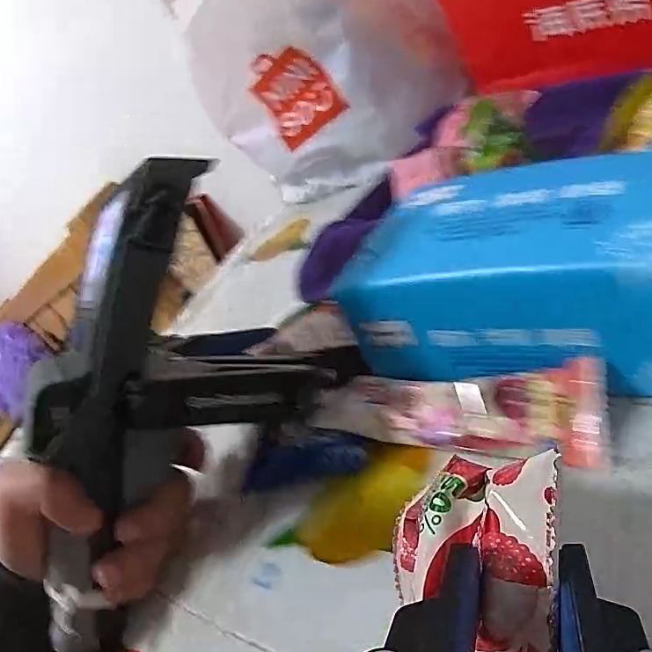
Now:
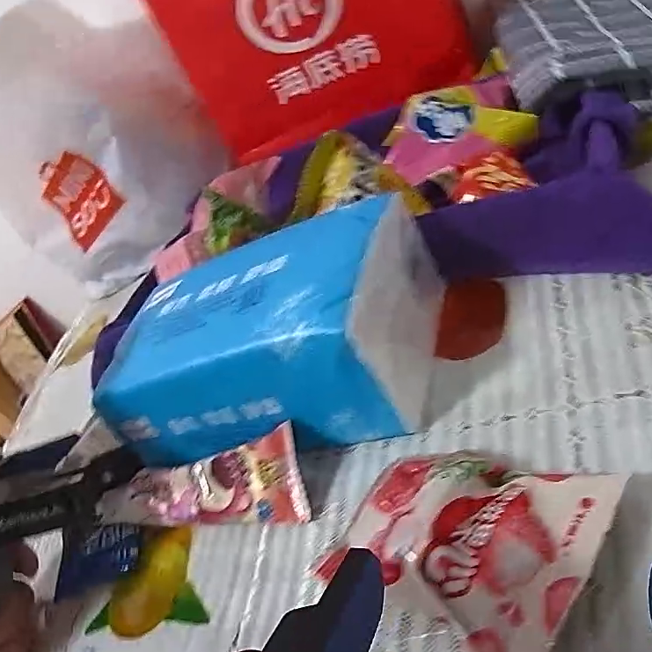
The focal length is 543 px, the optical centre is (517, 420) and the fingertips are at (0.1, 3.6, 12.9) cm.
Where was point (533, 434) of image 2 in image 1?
out of view
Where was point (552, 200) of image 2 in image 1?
out of view
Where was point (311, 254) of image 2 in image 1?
out of view
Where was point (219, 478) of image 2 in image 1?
[498, 401]
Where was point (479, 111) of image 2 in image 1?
out of view
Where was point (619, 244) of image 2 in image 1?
out of view
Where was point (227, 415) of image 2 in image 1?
[519, 337]
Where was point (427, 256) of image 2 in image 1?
out of view
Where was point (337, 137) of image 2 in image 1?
out of view
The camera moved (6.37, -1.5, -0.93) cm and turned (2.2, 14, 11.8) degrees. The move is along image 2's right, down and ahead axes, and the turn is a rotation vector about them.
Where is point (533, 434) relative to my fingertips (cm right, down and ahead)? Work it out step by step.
In image 1: out of view, so can't triangulate
Estimated depth: about 18.0 cm
Right of the camera = (x - centre x) * depth / focal length = (533 - 517) * 18.0 / 543 = 0.5 cm
Down from the camera = (y - centre y) * depth / focal length = (434 - 420) * 18.0 / 543 = 0.5 cm
Offset = (right, down, depth) - fingertips = (0.5, 0.5, 18.0) - (0.1, 3.6, 12.9) = (0.4, -3.1, 5.1) cm
Between the fingers? no
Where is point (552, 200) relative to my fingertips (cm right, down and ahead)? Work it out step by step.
In image 1: out of view, so can't triangulate
Estimated depth: about 20.8 cm
Right of the camera: about 1.4 cm
Down from the camera: about -9.0 cm
Offset = (right, down, depth) - fingertips = (1.4, -9.0, 20.8) - (0.1, 3.6, 12.9) = (1.3, -12.6, 7.9) cm
Between the fingers? no
